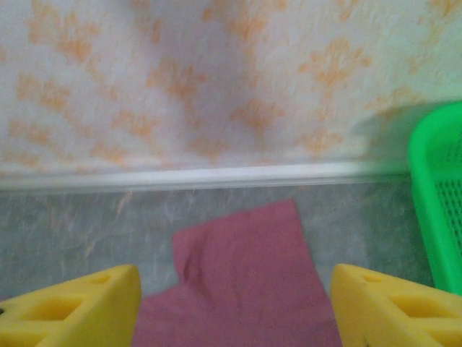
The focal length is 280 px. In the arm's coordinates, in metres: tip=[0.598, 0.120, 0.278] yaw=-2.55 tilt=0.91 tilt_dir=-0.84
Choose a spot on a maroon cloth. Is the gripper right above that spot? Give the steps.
Maroon cloth: pixel (249, 289)
Where the gripper would land: (271, 296)
Error right in the picture ≈ -0.025 m
Error up in the picture ≈ 0.007 m
Picture right, in the arm's axes = (cos(yaw), sin(yaw)) = (cos(-2.55), sin(-2.55)) = (-0.830, -0.558)
Picture up, in the arm's axes = (-sin(yaw), cos(yaw)) = (0.558, -0.830)
Move = error right × picture right + error up × picture up = -0.025 × (-0.830, -0.558) + 0.007 × (0.558, -0.830) = (0.025, 0.008) m
Goal = tip + move = (0.598, 0.120) + (0.025, 0.008) = (0.623, 0.128) m
Distance to move = √(0.025² + 0.008²) = 0.026 m
Lined up (within 0.02 m)? 0.026 ≥ 0.02, so no
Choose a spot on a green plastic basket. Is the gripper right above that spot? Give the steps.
Green plastic basket: pixel (435, 147)
Where the gripper would land: (271, 296)
Error right in the picture ≈ 0.186 m
Error up in the picture ≈ 0.142 m
Picture right, in the arm's axes = (cos(yaw), sin(yaw)) = (cos(-2.55), sin(-2.55)) = (-0.830, -0.558)
Picture up, in the arm's axes = (-sin(yaw), cos(yaw)) = (0.558, -0.830)
Move = error right × picture right + error up × picture up = 0.186 × (-0.830, -0.558) + 0.142 × (0.558, -0.830) = (-0.075, -0.222) m
Goal = tip + move = (0.598, 0.120) + (-0.075, -0.222) = (0.523, -0.102) m
Distance to move = √((-0.075)² + (-0.222)²) = 0.234 m
Lined up (within 0.02 m)? 0.234 ≥ 0.02, so no
